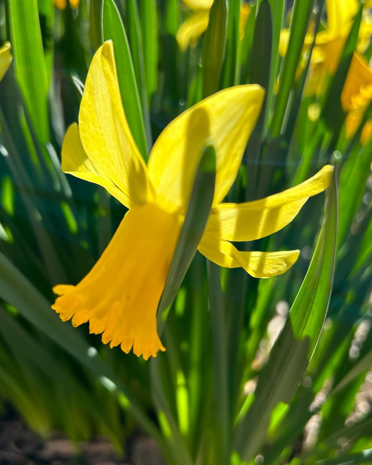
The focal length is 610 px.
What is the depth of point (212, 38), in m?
0.160
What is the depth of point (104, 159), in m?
0.137
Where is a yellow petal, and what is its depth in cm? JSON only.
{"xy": [110, 130], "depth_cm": 13.2}
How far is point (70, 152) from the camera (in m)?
0.144
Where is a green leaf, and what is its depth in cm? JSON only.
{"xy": [294, 337], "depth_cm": 15.4}
